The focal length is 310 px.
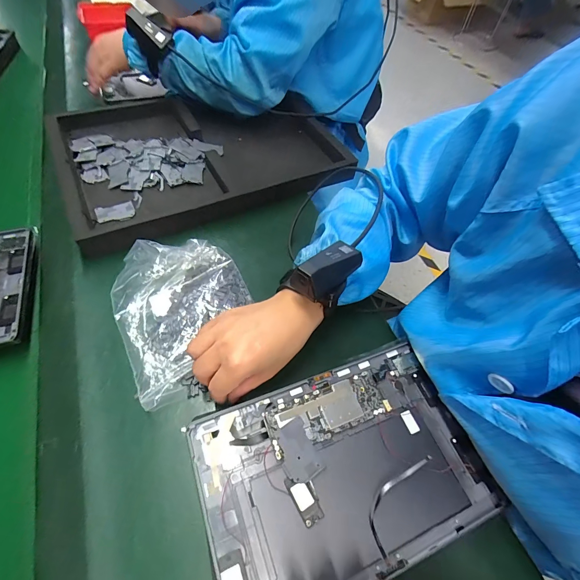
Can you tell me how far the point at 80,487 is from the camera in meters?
0.275

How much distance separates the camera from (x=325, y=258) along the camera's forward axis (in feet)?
0.920

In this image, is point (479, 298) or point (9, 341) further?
point (9, 341)

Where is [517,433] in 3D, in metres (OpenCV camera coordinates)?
(0.160, 0.102, 0.221)

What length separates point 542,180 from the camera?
221mm

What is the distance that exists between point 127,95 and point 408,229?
58.4 cm

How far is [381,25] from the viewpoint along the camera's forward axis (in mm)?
644

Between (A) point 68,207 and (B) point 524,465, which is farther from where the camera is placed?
(A) point 68,207

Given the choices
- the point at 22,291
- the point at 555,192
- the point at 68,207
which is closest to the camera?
the point at 555,192

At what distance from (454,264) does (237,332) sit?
8.61 inches

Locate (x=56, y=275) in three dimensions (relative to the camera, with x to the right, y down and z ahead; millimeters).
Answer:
(-291, -18, 390)

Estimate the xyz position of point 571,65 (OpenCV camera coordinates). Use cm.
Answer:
(18.4, -14.7, 20.5)

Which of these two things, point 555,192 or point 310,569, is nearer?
point 555,192

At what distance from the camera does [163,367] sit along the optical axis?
1.105 feet

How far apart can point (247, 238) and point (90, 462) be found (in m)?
0.311

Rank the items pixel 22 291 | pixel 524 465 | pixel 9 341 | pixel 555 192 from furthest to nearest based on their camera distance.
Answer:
1. pixel 22 291
2. pixel 9 341
3. pixel 524 465
4. pixel 555 192

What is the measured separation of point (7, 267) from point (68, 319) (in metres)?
0.102

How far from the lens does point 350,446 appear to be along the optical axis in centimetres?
30.4

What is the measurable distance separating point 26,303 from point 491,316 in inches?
19.09

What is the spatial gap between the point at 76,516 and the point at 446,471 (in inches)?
12.88

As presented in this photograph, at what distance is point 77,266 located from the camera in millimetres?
400

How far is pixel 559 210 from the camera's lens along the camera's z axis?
0.200m

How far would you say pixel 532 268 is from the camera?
226mm
